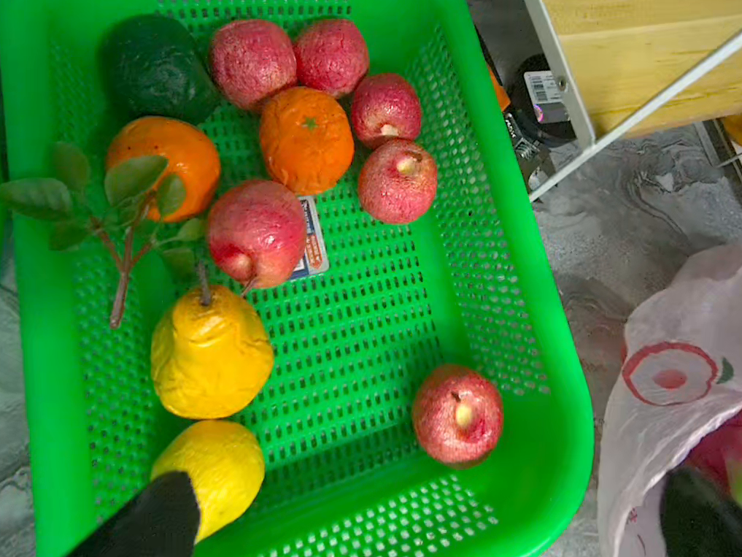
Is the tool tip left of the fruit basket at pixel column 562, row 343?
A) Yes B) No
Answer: A
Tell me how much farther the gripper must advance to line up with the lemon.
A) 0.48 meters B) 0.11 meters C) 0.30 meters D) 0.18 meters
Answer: B
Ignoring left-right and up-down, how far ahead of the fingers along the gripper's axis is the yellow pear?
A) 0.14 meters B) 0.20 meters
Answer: A
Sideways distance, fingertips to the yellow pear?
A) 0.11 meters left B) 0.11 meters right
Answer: A
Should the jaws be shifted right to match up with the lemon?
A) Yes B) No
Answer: B
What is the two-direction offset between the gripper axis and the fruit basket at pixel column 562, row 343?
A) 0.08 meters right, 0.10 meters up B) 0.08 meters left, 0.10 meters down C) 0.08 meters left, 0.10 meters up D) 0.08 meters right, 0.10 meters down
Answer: D
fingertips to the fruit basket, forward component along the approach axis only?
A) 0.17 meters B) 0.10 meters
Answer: A
